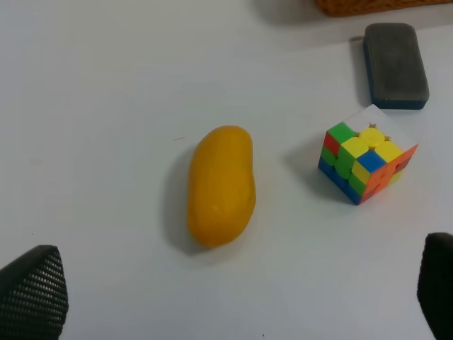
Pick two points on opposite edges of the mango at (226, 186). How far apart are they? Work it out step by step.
Real size ≈ 5.0 cm
Endpoints: (187, 186), (254, 186)
Apparent size = 254 - 187 = 67 px
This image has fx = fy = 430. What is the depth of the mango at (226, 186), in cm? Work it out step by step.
Distance from the camera = focal length · real size / apparent size = 430 · 5.0 / 67 = 32.1 cm
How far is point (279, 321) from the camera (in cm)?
29.6
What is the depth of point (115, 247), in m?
0.333
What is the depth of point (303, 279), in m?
0.313
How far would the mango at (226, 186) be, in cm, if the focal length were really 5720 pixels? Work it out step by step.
Distance from the camera = focal length · real size / apparent size = 5720 · 5.0 / 67 = 426.9 cm
